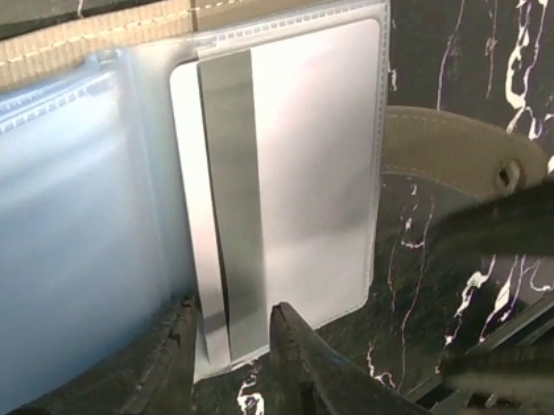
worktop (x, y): <546, 29>
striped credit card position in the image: <309, 161>
